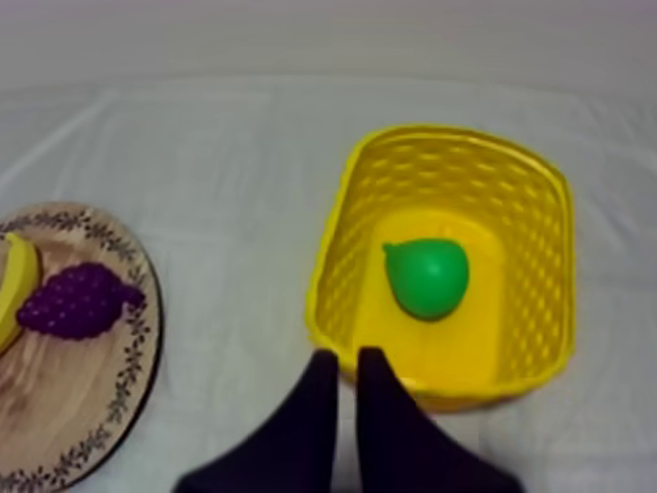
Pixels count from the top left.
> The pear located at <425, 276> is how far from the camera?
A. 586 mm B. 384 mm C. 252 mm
B. 384 mm
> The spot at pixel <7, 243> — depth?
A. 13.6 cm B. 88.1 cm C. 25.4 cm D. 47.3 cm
D. 47.3 cm
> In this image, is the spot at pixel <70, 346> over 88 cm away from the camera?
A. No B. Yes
A. No
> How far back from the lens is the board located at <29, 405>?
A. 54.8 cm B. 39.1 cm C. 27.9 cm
B. 39.1 cm
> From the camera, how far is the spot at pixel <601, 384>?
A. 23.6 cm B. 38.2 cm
B. 38.2 cm
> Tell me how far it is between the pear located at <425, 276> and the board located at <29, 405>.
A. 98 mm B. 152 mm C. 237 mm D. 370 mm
D. 370 mm
